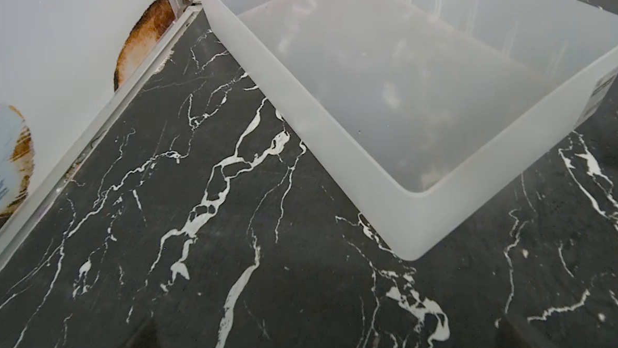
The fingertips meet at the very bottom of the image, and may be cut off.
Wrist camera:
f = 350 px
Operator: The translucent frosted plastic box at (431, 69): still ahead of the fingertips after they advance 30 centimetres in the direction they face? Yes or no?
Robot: No.
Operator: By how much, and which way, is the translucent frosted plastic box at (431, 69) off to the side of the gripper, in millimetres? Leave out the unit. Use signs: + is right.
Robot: 81
